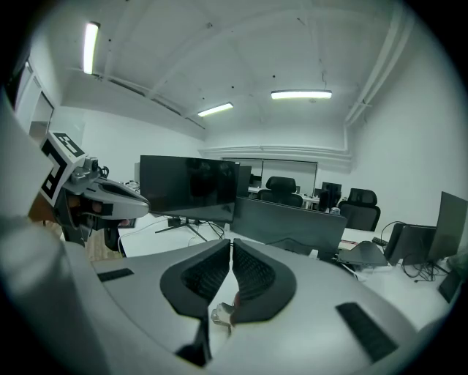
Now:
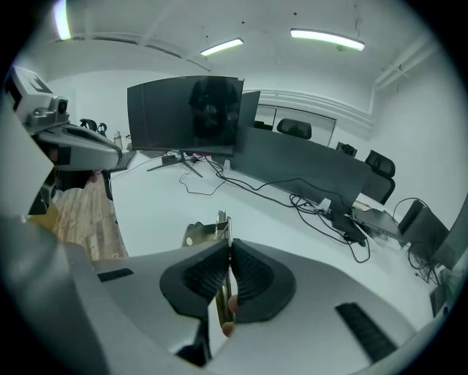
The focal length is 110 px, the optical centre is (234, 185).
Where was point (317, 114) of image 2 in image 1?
[300, 161]
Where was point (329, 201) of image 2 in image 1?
[316, 251]
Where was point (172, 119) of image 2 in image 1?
[181, 191]
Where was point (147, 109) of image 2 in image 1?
[159, 179]
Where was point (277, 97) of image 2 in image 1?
[263, 151]
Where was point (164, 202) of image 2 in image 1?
hidden
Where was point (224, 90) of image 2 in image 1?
[224, 171]
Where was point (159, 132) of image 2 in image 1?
[169, 200]
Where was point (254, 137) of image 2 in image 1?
[249, 206]
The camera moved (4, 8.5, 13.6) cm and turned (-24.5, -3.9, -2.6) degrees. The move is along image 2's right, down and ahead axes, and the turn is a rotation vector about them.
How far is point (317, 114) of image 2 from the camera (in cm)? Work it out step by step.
In image 1: (300, 161)
Lens distortion: too large to triangulate
Depth by eye ~ 237.0 cm
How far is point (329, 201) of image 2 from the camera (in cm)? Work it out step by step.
In image 1: (316, 251)
Lens distortion: too large to triangulate
Depth by eye ~ 39.5 cm
